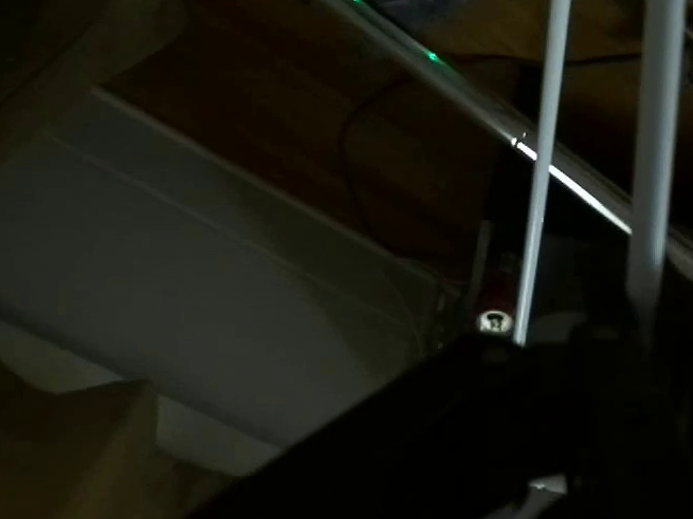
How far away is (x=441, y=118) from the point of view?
1.49 metres

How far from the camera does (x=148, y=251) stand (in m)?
1.53

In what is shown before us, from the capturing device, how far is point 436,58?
475 millimetres

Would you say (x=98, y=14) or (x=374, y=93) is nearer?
(x=98, y=14)

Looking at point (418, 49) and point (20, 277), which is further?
point (20, 277)

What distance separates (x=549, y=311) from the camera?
114.8 cm

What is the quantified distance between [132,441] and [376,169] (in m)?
0.76

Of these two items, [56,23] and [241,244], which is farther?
[241,244]

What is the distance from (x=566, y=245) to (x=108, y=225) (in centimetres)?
87.8

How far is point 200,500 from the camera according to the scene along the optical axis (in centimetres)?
123.2

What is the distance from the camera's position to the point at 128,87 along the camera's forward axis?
5.496 ft

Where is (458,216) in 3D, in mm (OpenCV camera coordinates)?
(240, -93, 1642)

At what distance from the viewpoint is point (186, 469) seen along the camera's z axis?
1.25 metres

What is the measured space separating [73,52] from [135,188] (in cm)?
52.7

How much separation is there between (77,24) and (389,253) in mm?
885

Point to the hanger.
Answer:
(666, 45)

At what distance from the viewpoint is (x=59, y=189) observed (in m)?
1.53

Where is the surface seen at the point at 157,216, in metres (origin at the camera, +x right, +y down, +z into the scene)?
(-0.359, -0.087, 1.585)
